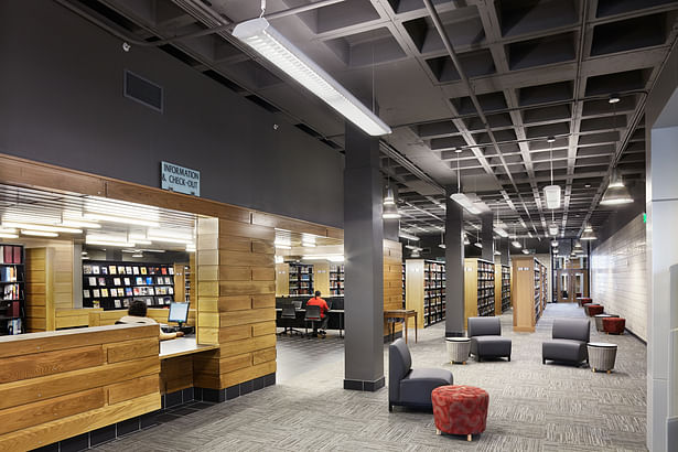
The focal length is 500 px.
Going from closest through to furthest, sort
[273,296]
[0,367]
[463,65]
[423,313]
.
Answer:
[0,367] → [463,65] → [273,296] → [423,313]

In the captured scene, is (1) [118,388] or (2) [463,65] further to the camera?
(2) [463,65]

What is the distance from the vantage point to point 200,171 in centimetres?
606

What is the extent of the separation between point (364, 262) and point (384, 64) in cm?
279

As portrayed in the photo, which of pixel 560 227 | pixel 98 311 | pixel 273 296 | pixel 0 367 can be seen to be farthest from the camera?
pixel 560 227

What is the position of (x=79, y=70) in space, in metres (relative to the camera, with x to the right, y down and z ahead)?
(-2.36, -1.42, 4.54)

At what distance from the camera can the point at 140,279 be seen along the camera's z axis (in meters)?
14.1

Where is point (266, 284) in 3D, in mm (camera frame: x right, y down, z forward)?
(-1084, 879, 7426)

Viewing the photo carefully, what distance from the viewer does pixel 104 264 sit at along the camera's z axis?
1306 cm

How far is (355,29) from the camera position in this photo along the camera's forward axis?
16.7ft

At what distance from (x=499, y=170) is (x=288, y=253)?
5849 millimetres

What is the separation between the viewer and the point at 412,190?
14281 mm

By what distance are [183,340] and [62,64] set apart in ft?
12.9

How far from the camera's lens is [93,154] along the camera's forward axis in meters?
4.64

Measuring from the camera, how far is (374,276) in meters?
7.21

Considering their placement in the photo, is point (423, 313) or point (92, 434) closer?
point (92, 434)

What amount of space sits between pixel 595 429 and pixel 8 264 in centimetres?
955

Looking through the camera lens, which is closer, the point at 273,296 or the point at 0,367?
the point at 0,367

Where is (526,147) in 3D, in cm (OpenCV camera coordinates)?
(369, -155, 982)

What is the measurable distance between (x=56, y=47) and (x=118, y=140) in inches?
37.7

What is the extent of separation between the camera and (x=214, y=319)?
6.43 m

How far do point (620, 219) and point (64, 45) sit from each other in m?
17.5

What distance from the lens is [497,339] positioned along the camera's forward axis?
9.55 metres
